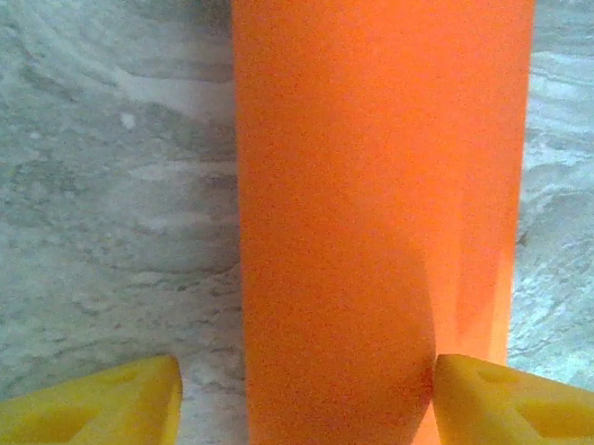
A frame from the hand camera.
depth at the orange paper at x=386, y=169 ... 9.0 cm.
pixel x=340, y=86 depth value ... 8.4 cm.
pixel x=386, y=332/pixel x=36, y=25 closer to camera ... Pixel x=36, y=25.
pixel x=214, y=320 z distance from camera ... 9.7 cm.
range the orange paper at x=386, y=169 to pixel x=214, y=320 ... 4.9 cm.
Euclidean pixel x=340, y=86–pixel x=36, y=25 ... 5.2 cm.
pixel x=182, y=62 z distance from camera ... 7.9 cm.
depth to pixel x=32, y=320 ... 8.1 cm.
